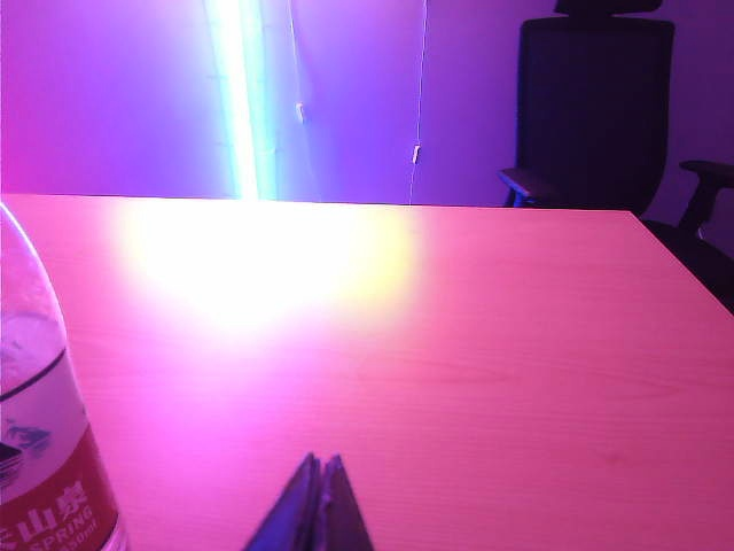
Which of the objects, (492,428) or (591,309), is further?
(591,309)

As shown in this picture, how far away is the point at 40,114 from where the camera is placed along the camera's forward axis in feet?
6.342

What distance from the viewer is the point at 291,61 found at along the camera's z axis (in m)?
1.768

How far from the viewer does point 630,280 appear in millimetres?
516

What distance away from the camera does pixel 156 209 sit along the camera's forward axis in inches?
28.04

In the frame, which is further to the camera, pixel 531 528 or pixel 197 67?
pixel 197 67

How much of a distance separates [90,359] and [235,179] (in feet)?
5.373

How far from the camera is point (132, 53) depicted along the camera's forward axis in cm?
180.5

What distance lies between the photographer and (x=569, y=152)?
4.663 ft

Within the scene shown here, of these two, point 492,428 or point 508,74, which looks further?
point 508,74

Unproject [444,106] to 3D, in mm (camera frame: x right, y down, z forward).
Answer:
(240, -569, 1775)

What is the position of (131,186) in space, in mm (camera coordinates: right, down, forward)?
(-938, -338, 2029)

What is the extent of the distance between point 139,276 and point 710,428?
50.2cm

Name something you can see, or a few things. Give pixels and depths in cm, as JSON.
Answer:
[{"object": "dark office chair", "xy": [592, 110], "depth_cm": 139.1}, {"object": "bottle", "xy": [39, 435], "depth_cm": 18.6}]

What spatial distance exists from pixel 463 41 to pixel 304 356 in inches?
61.21

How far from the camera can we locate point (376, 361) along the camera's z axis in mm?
400

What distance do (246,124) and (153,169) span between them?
0.423m

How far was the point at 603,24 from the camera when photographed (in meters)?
1.347
